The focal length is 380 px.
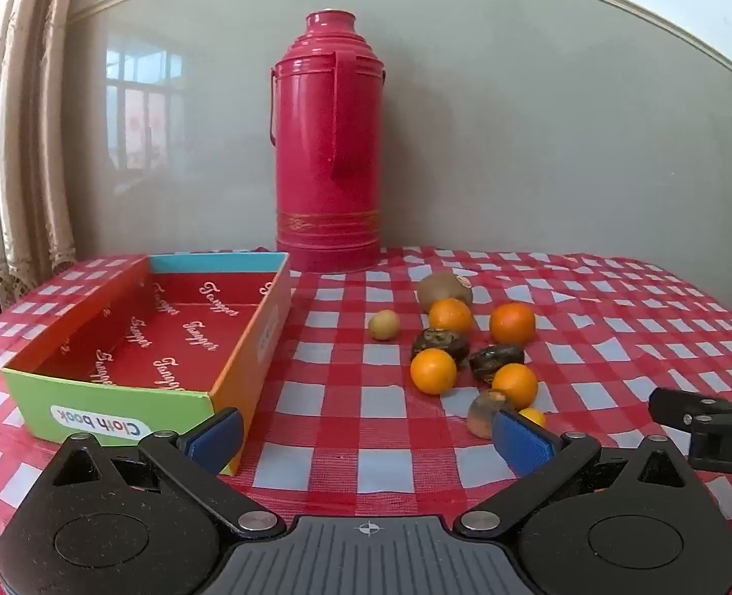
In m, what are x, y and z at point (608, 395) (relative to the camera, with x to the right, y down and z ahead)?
(0.188, 0.073, 0.244)

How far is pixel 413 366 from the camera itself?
0.819 feet

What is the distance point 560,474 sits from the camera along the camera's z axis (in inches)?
2.74

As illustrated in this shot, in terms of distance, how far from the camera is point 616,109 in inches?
20.50

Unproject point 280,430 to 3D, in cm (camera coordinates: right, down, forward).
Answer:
(-5.3, 8.0, 21.8)

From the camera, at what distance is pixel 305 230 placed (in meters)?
0.47

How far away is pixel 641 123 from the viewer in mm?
525

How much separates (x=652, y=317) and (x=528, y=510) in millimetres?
454

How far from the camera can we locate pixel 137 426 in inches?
6.35

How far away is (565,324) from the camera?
354 mm

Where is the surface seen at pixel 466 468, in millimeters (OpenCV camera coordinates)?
(55, 94, 189)

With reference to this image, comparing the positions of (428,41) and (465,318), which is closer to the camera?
(465,318)

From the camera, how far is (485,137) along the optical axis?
1.833 feet

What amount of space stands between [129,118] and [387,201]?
50.0 centimetres

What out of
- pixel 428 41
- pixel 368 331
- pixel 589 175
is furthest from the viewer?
pixel 589 175

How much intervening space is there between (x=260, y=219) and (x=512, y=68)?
496 mm

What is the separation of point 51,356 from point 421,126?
567mm

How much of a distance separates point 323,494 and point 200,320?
235 millimetres

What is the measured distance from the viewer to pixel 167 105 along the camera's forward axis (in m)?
0.53

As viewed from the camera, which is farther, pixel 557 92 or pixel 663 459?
pixel 557 92

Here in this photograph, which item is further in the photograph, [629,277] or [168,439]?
[629,277]

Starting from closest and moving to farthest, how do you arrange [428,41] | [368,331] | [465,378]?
[465,378] → [368,331] → [428,41]

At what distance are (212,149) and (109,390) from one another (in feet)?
1.72
